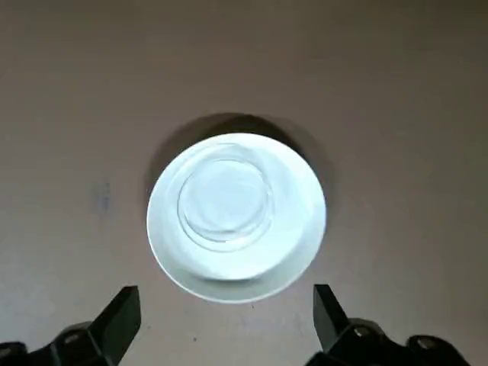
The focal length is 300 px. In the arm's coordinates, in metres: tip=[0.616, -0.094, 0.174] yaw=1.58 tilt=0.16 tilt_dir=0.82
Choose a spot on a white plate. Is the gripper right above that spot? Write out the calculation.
White plate: at (236, 210)
Going straight down, the gripper lands at: (219, 202)
Gap right in the image ≈ 0.018 m
Gap up in the image ≈ -0.010 m
Image right, in the arm's axes = (cos(yaw), sin(yaw)) = (cos(1.58), sin(1.58)) = (-0.009, 1.000)
Image up, in the arm's axes = (-sin(yaw), cos(yaw)) = (-1.000, -0.009)
Move = gap right · image right + gap up · image up = 0.018 · (-0.009, 1.000) + (-0.010) · (-1.000, -0.009) = (0.010, 0.018) m
Target = tip + move = (0.616, -0.094) + (0.010, 0.018) = (0.626, -0.076) m
Distance to move = √(0.010² + 0.018²) = 0.021 m
Lined up (within 0.02 m)? 0.021 ≥ 0.02, so no
